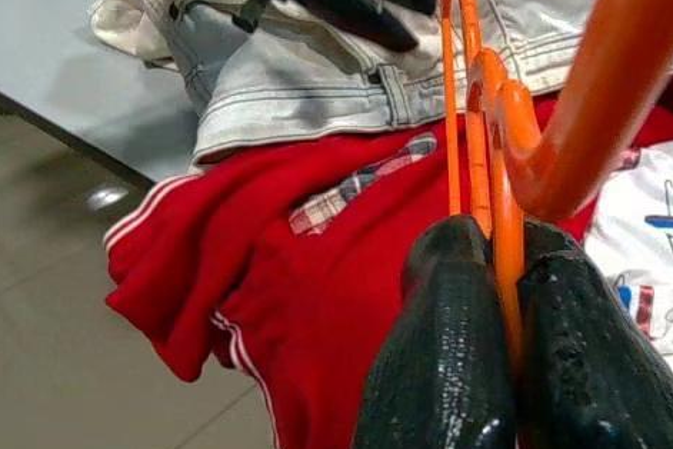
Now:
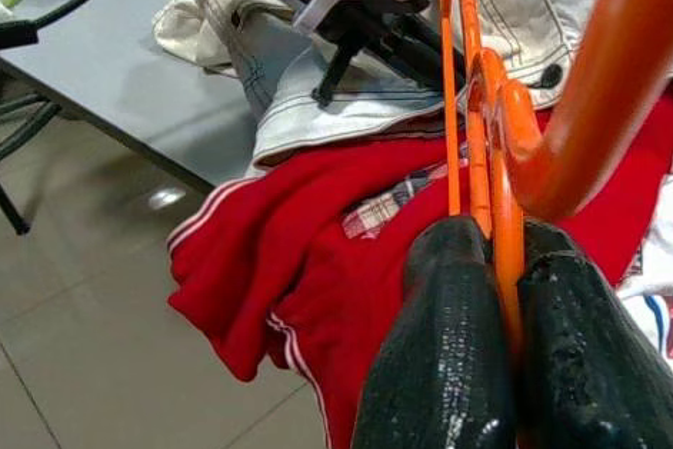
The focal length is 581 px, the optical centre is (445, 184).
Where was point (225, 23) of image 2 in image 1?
[162, 15]
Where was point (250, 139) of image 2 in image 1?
[191, 135]
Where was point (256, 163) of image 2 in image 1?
[197, 161]
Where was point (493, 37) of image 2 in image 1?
[441, 36]
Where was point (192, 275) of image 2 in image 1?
[131, 273]
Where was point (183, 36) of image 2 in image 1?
[122, 28]
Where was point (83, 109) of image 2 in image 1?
[15, 103]
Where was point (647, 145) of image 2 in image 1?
hidden
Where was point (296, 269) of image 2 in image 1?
[241, 266]
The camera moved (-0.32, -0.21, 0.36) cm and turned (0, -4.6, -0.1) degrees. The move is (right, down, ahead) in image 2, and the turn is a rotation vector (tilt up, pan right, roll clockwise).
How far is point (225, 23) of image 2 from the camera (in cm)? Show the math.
Same point in image 1: (162, 15)
Lens distortion: small
Corrected for the turn = (162, 15) rotated by (0, 4.6, 0.1) degrees = (218, 20)
Disparity in x = 218 - 225 = -7 px, too small to triangulate
Depth ≈ 38.6 cm
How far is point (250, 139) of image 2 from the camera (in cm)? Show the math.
Same point in image 1: (191, 135)
Lens distortion: small
Corrected for the turn = (191, 135) rotated by (0, 4.6, 0.1) degrees = (245, 136)
Disparity in x = 245 - 250 = -5 px, too small to triangulate
Depth ≈ 40.7 cm
